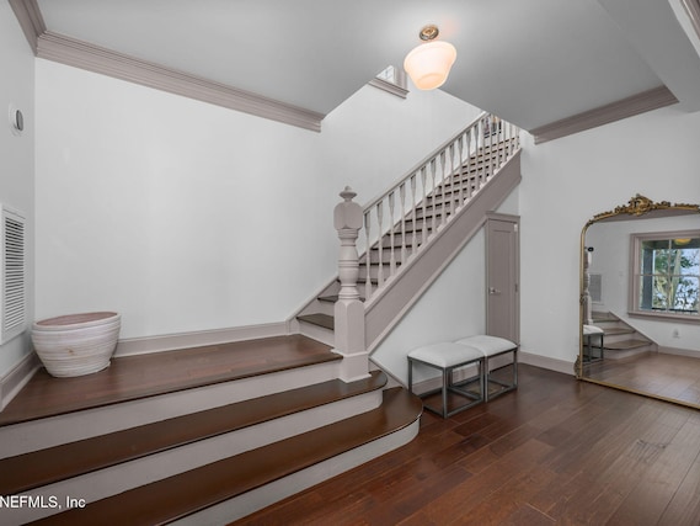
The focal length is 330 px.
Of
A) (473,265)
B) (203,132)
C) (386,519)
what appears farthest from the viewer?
(473,265)

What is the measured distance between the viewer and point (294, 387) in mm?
2368

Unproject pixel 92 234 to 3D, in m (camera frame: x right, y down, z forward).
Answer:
(-1.97, -0.22, 2.44)

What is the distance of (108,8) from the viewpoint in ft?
6.69

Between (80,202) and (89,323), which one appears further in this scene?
(80,202)

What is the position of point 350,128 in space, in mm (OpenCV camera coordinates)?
(-7, -1600, 3890)

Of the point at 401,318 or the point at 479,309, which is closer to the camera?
the point at 401,318

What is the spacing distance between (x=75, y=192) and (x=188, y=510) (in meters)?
2.30

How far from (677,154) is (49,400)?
5.16 meters

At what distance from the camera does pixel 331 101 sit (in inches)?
128

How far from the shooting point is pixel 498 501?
177 cm

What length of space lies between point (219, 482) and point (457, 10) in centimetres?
308

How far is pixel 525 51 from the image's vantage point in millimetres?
2565

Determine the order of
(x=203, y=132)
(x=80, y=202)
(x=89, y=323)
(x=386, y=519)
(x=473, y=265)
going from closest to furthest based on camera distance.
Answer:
(x=386, y=519) → (x=89, y=323) → (x=80, y=202) → (x=203, y=132) → (x=473, y=265)

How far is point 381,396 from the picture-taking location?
264 cm

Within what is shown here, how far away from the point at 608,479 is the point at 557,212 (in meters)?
2.88

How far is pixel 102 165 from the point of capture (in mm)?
2479

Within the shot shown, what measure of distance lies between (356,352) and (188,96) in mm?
2615

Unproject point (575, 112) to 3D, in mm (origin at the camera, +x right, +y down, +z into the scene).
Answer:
(2448, -1636, 3609)

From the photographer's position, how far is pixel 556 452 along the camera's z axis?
223cm

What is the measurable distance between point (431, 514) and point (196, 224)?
8.81ft

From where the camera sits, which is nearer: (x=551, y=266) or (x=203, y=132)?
(x=203, y=132)

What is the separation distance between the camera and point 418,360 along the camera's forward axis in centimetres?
290
